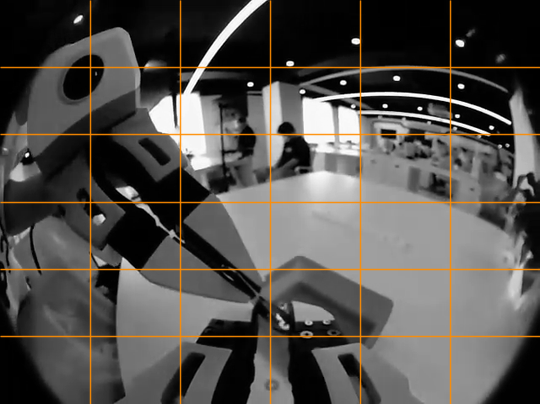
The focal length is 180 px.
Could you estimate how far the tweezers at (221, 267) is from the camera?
Maybe 79 millimeters.

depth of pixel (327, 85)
Pixel (327, 85) sits about 3535 millimeters away.

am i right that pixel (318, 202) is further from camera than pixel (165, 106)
No

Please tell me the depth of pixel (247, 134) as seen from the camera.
About 2168 millimeters from the camera.

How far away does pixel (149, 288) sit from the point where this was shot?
The camera is 275 millimeters from pixel (149, 288).

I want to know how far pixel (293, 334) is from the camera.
I'd say 66 millimeters.

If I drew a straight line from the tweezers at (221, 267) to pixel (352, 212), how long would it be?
Roughly 547 millimeters.

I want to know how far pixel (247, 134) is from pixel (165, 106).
My estimate is 1944 millimeters.

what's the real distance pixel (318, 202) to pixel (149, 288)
Approximately 583 millimeters.

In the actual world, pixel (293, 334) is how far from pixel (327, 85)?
I get 5066 millimeters.

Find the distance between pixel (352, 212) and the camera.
Estimated at 543 millimeters.

